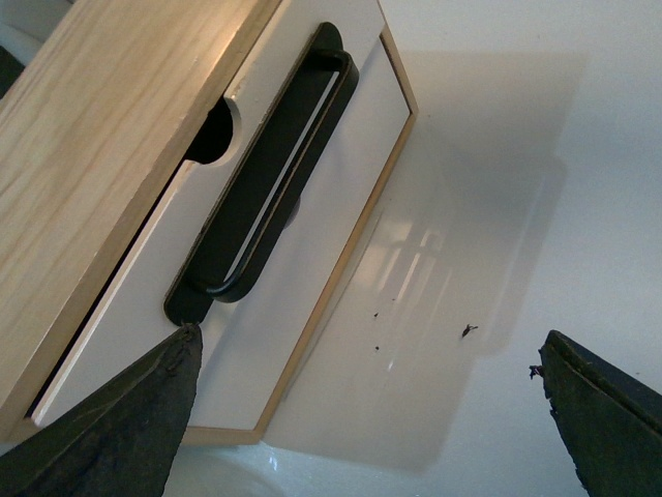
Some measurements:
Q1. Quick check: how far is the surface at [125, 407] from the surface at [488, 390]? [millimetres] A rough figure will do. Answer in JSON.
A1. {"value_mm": 279}

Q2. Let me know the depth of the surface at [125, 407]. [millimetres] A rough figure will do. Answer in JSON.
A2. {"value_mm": 70}

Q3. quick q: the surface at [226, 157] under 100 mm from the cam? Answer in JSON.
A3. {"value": false}

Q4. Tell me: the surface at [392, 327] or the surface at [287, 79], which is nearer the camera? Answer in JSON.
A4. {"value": "surface at [287, 79]"}

